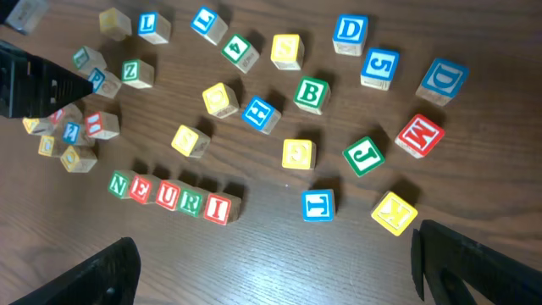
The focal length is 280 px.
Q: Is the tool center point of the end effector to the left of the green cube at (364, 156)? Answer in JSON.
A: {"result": true}
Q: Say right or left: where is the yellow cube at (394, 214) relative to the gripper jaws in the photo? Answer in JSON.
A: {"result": "right"}
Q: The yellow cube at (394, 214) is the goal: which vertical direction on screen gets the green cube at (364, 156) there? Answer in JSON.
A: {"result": "down"}
